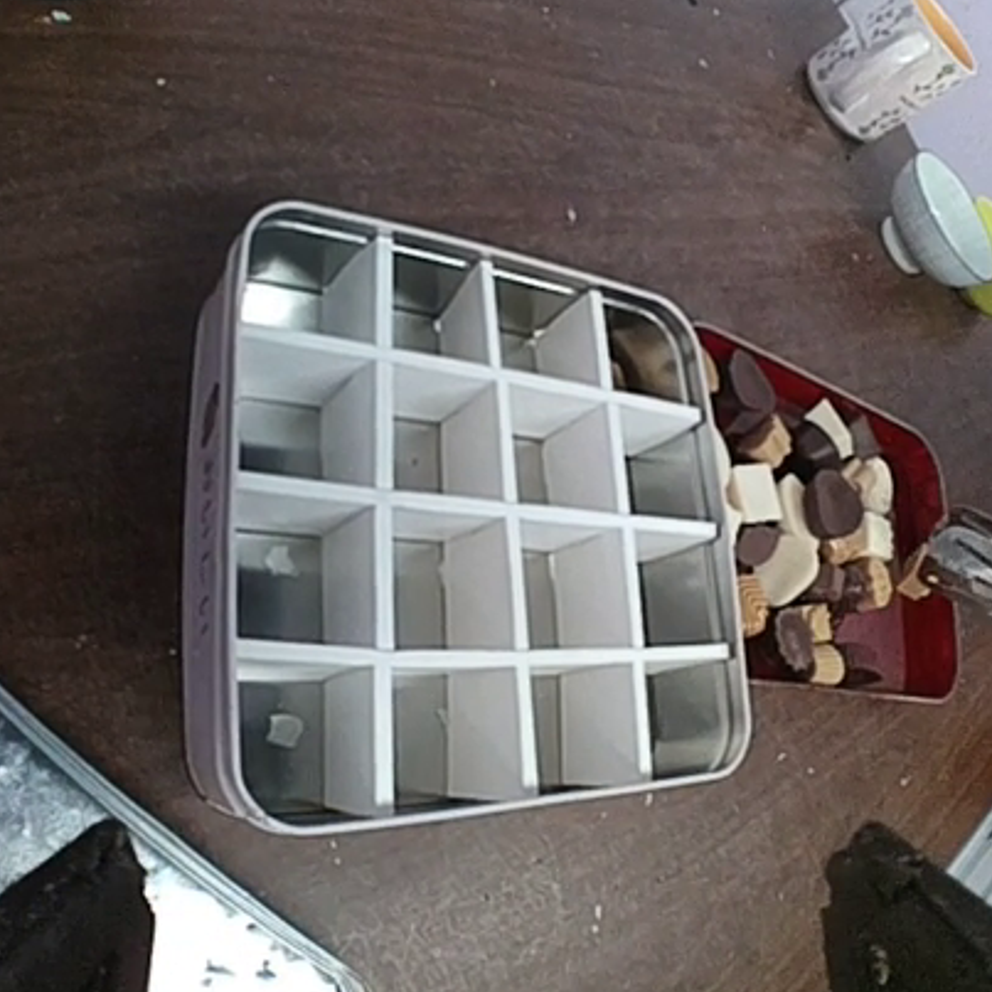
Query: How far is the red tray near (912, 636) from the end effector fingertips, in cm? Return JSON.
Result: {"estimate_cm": 43.3}
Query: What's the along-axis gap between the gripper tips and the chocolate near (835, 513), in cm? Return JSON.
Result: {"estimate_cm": 26.8}
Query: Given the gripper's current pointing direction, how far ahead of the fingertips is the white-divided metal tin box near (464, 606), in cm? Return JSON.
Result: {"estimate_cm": 16.6}
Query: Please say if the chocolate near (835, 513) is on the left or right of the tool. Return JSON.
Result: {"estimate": "right"}
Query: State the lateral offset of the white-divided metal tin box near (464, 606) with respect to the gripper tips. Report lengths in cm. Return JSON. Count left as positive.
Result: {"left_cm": 0.9}
